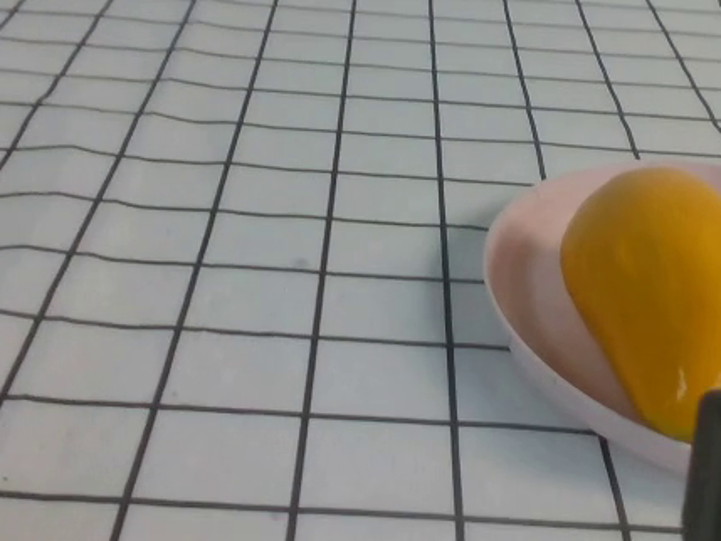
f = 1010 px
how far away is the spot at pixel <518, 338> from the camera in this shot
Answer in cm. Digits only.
33.6

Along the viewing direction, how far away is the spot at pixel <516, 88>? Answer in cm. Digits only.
54.6

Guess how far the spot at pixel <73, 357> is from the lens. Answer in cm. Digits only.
35.4

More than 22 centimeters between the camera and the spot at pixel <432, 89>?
yep

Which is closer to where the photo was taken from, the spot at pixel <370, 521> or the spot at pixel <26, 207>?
spot at pixel <370, 521>

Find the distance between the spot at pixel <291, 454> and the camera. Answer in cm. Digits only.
32.0

